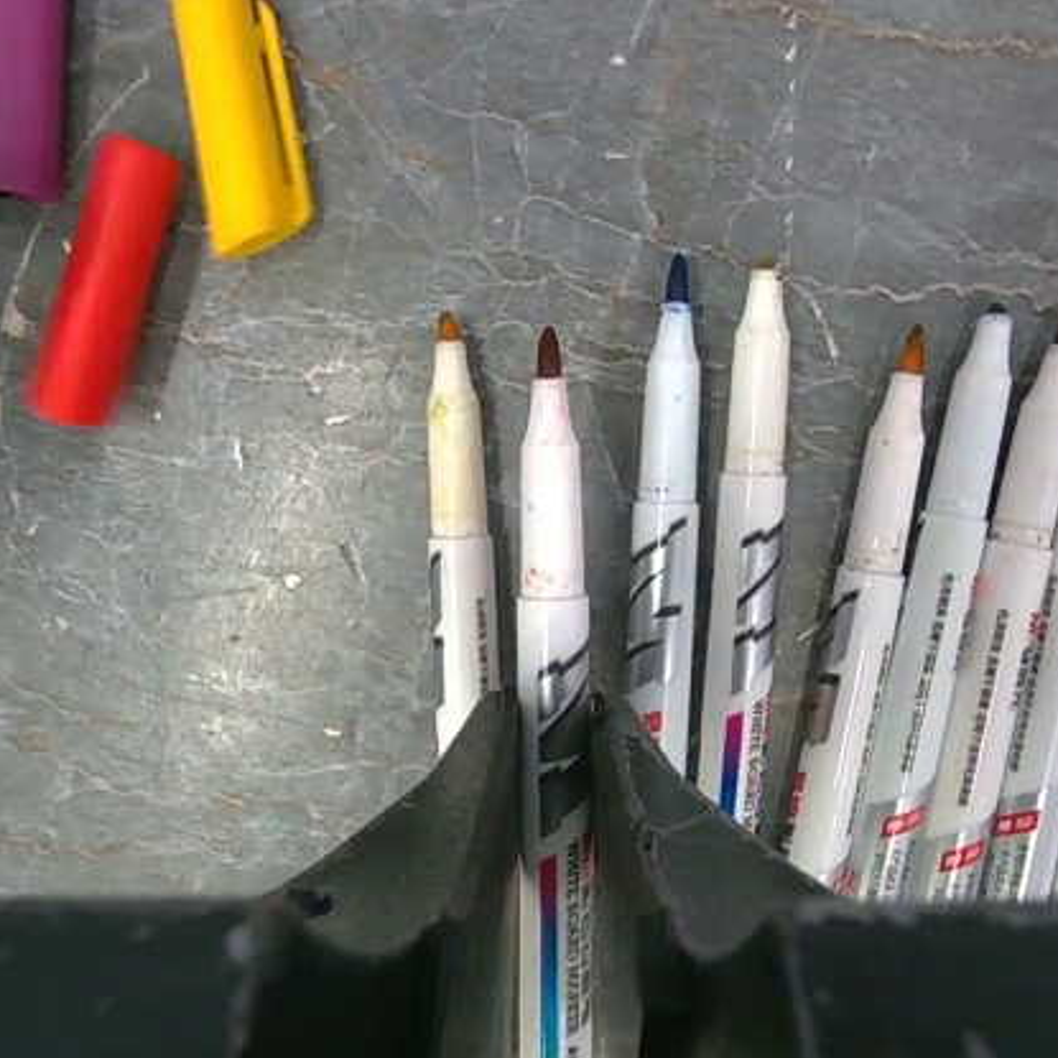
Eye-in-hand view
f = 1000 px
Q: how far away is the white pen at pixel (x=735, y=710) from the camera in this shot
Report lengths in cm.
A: 15.0
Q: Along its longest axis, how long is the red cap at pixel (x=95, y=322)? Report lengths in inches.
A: 1.7
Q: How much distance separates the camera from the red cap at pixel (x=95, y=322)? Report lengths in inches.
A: 5.7
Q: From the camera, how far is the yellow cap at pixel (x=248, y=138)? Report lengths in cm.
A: 14.1
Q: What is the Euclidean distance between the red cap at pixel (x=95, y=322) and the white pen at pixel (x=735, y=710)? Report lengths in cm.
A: 11.1
